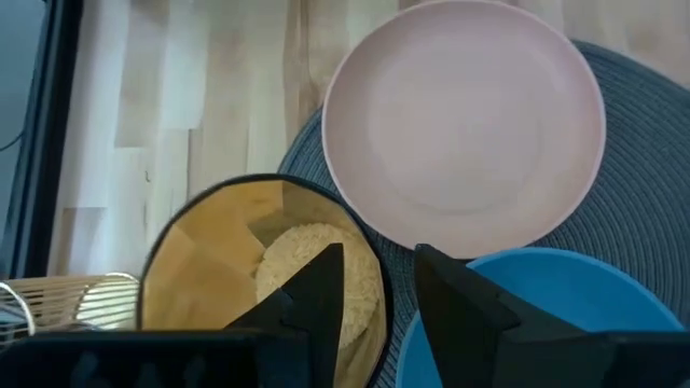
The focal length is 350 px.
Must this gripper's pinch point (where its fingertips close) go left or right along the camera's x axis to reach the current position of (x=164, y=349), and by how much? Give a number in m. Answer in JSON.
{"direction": "left", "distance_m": 0.029}

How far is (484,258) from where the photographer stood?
0.188 meters

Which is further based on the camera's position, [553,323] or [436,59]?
[436,59]

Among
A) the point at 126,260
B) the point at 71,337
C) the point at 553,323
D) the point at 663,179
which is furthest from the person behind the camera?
the point at 126,260

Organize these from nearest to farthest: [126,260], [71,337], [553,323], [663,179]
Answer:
1. [71,337]
2. [553,323]
3. [663,179]
4. [126,260]

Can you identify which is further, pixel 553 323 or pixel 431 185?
pixel 431 185

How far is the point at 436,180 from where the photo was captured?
0.875ft

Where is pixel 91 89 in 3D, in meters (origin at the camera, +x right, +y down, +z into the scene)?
(-0.255, -0.107, 0.343)

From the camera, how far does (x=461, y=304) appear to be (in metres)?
0.071

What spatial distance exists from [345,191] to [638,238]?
208 millimetres

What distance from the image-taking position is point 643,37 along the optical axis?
0.265 m

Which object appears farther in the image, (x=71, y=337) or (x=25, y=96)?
(x=25, y=96)

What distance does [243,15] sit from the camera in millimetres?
329

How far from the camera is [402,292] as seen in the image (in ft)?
0.851

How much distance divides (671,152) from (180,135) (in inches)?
15.43

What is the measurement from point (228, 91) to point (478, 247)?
0.252 metres

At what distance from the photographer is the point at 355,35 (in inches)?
12.12

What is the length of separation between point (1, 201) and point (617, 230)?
20.73 inches

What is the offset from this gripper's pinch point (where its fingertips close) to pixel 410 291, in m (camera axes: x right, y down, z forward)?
(0.036, 0.050, 0.149)

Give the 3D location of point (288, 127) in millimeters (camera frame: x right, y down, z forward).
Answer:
(-52, -61, 303)

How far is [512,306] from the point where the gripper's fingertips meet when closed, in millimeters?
48

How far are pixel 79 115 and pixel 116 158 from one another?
2.58 inches

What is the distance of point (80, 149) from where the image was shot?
1.101 ft

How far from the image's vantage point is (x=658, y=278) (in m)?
0.234

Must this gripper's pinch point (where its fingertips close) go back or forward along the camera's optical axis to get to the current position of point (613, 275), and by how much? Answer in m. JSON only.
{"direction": "forward", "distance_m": 0.061}

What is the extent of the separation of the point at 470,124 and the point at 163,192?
0.886ft

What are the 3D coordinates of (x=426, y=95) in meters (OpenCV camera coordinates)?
(0.062, -0.081, 0.277)
